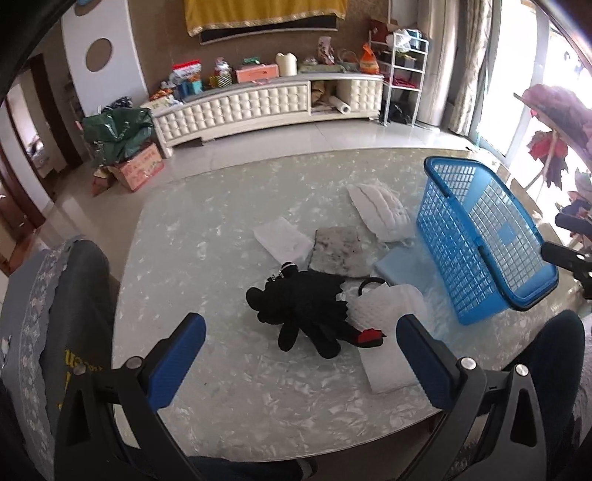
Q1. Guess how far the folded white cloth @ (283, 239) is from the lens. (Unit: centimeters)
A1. Somewhere near 35.6 cm.

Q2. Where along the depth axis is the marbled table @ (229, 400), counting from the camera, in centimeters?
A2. The depth is 22.1 cm.

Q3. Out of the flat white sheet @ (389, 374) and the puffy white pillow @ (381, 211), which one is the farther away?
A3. the puffy white pillow

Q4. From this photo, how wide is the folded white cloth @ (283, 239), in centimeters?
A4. Looks like 6.5 cm.

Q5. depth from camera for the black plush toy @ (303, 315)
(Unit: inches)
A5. 9.4 in from the camera.

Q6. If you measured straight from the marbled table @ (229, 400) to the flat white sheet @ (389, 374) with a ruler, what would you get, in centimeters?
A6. That's roughly 19.1 cm.

